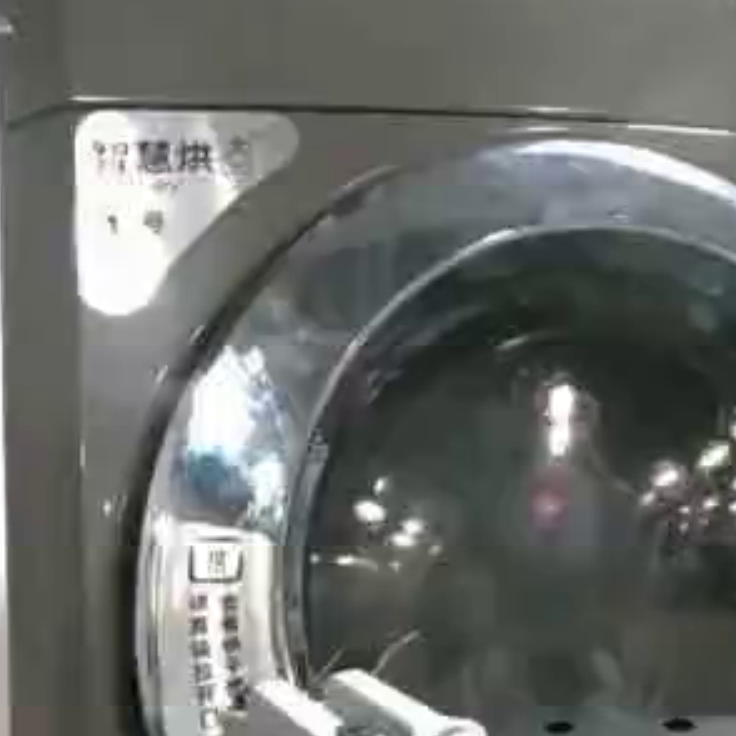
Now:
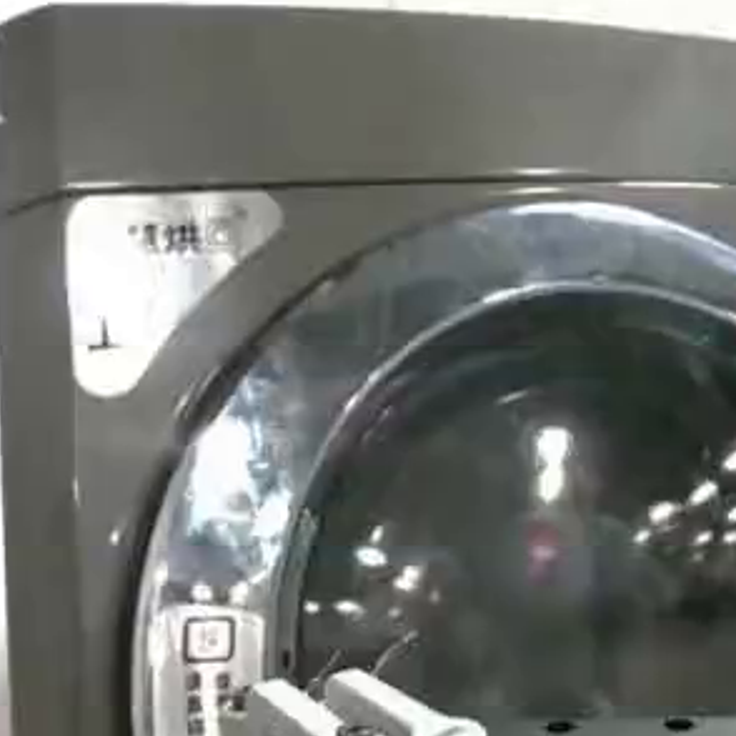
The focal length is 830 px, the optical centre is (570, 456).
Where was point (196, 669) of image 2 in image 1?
[202, 590]
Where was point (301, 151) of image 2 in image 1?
[319, 76]
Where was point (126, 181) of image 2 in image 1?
[136, 97]
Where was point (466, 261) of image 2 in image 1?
[483, 197]
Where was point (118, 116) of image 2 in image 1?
[131, 29]
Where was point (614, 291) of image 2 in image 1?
[634, 232]
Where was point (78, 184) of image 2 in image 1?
[86, 97]
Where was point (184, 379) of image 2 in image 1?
[190, 307]
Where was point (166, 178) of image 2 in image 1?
[178, 96]
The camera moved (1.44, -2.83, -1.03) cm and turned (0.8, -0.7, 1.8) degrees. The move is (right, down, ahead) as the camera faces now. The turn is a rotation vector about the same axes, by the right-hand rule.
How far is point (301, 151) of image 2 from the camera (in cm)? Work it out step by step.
Match in image 1: (319, 76)
Lens distortion: small
With the camera's turn undone = (319, 76) rotated by (-0.8, 0.7, -1.8) degrees = (320, 99)
Parallax in y = 99 - 151 = -52 px
Pixels from centre = 99 - 456 = -357 px
Depth = (focal length * move down - pixels from centre * move ahead) / parallax = (830 * (-2.83) - (-357) * (-1.03)) / (-52) = (-2348.9 - 367.71) / (-52) = -2716.61 / (-52) = 52.2 cm
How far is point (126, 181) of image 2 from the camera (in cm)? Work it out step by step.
Match in image 1: (136, 97)
Lens distortion: small
With the camera's turn undone = (136, 97) rotated by (-0.8, 0.7, -1.8) degrees = (141, 126)
Parallax in y = 126 - 181 = -55 px
Pixels from centre = 126 - 456 = -330 px
Depth = (focal length * move down - pixels from centre * move ahead) / parallax = (830 * (-2.83) - (-330) * (-1.03)) / (-55) = (-2348.9 - 339.9) / (-55) = -2688.8 / (-55) = 48.9 cm
